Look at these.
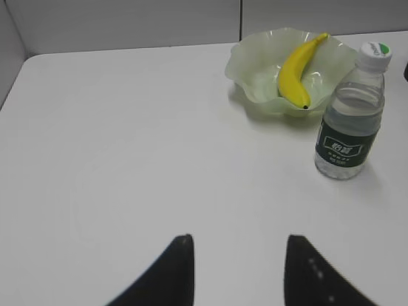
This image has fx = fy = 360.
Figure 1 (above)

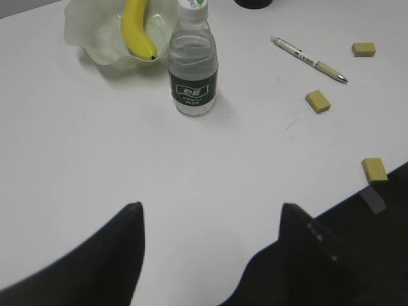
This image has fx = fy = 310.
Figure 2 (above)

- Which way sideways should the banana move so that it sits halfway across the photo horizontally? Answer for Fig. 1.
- left
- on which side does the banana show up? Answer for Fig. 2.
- left
